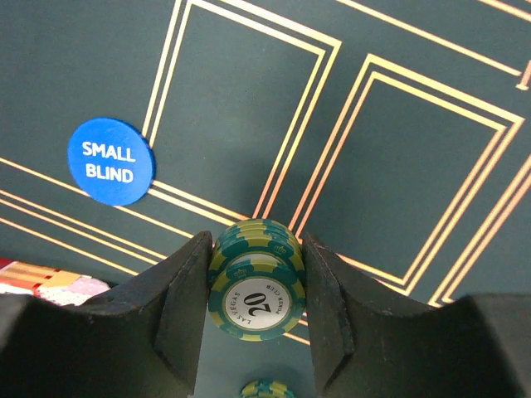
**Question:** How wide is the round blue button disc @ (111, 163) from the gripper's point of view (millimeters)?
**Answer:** About 49 millimeters

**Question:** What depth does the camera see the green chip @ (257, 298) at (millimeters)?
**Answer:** About 124 millimeters

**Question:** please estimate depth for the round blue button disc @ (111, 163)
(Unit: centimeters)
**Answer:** About 17.7 centimeters

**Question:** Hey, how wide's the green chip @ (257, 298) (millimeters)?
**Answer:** About 37 millimeters

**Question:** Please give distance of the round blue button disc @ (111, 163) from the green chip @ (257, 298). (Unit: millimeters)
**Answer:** About 112 millimeters

